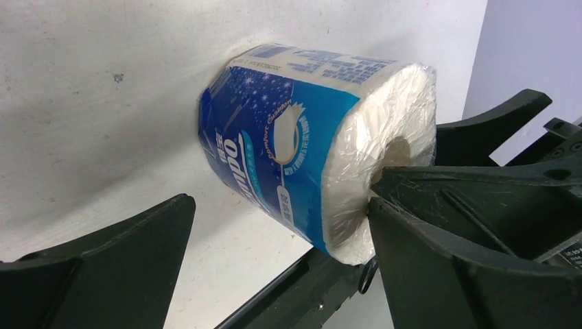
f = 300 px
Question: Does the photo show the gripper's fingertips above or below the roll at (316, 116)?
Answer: below

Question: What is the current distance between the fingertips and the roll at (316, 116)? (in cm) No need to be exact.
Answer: 5cm

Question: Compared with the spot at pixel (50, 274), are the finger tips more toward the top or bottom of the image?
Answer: top

